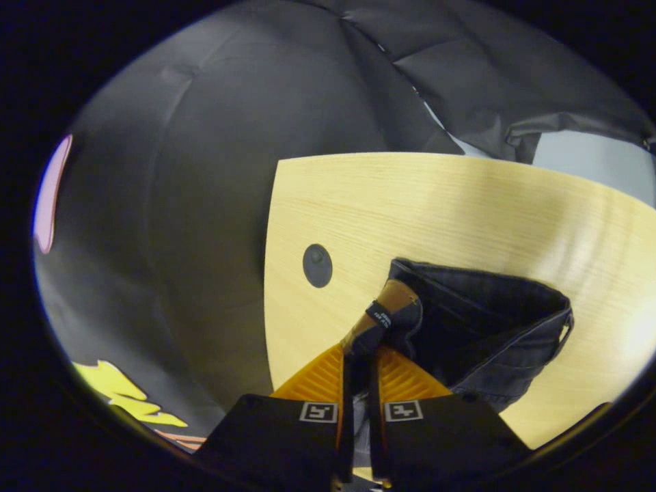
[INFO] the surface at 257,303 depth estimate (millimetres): 352
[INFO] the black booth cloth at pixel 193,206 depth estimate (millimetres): 242
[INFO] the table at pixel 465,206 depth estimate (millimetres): 122
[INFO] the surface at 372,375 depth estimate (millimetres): 88
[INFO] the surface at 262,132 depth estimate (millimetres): 264
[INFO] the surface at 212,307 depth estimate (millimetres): 295
